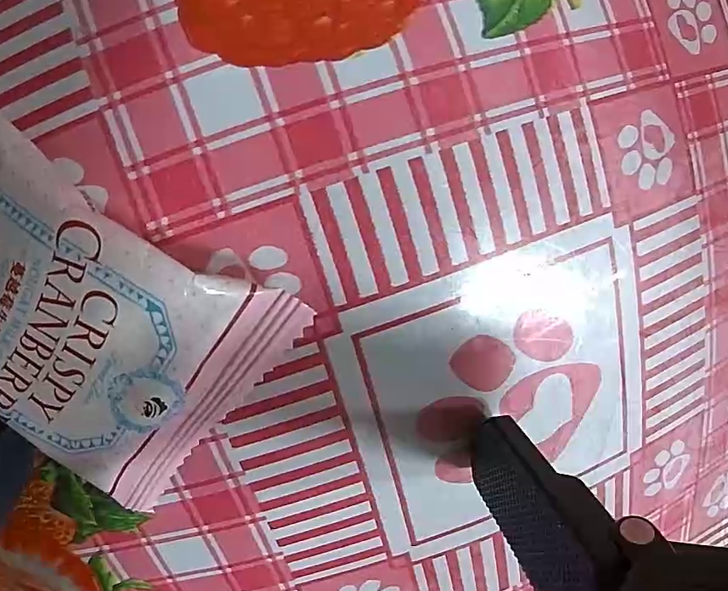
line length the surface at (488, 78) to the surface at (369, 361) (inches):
2.2
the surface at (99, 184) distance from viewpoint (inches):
3.0
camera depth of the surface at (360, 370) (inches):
3.8
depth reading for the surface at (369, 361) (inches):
3.7
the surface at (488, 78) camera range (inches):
3.4
